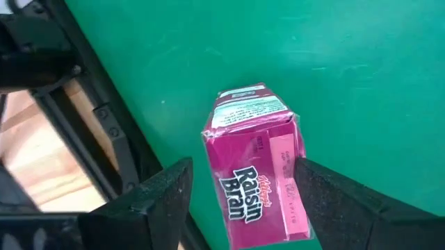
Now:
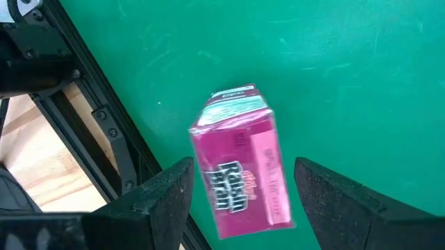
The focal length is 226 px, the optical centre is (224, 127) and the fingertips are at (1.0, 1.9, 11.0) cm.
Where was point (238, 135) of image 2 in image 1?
[255, 139]
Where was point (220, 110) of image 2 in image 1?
[235, 112]
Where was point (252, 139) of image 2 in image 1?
[270, 143]
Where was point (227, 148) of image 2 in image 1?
[242, 153]
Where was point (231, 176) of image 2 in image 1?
[247, 182]
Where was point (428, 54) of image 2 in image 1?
out of view
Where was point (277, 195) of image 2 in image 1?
[293, 200]
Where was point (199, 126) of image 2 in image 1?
[212, 129]
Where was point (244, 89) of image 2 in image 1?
[254, 89]
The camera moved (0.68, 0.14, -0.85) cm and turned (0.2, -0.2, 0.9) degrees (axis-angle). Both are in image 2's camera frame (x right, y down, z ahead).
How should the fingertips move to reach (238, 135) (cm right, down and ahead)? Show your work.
Same point in image 1: (255, 139)
Lens distortion: small
With the camera's turn undone = (255, 139) rotated by (-0.2, 0.2, -0.9) degrees = (256, 139)
Disparity in x = 256 - 238 = 18 px
Pixels from centre = 256 - 224 = 32 px
Depth = (focal length * move right - pixels from centre * move ahead) / disparity = (226 * 0.68 - 32 * (-0.85)) / 18 = (153.68 - (-27.2)) / 18 = 180.88 / 18 = 10.0 cm
Right of the camera = (x - centre x) * depth / focal length = (238 - 224) * 10.0 / 226 = 0.6 cm
Down from the camera = (y - centre y) * depth / focal length = (135 - 127) * 10.0 / 226 = 0.4 cm
From the fingertips = (right, down, depth) - fingertips = (0.6, 0.4, 10.0) - (1.0, 1.9, 11.0) = (-0.4, -1.5, -1.0) cm
Between the fingers? maybe
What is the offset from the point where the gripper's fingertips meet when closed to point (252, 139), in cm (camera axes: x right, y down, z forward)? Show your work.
Same point in image 1: (270, 143)
Lens distortion: small
With the camera's turn undone = (270, 143) rotated by (-0.2, 0.2, -0.9) degrees = (271, 143)
Disparity in x = 271 - 252 = 19 px
Pixels from centre = 271 - 224 = 47 px
Depth = (focal length * move right - pixels from centre * move ahead) / disparity = (226 * 0.68 - 47 * (-0.85)) / 19 = (153.68 - (-39.95)) / 19 = 193.63 / 19 = 10.2 cm
Right of the camera = (x - centre x) * depth / focal length = (252 - 224) * 10.2 / 226 = 1.3 cm
Down from the camera = (y - centre y) * depth / focal length = (139 - 127) * 10.2 / 226 = 0.5 cm
From the fingertips = (right, down, depth) - fingertips = (1.3, 0.5, 10.2) - (1.0, 1.9, 11.0) = (0.3, -1.4, -0.8) cm
Between the fingers? maybe
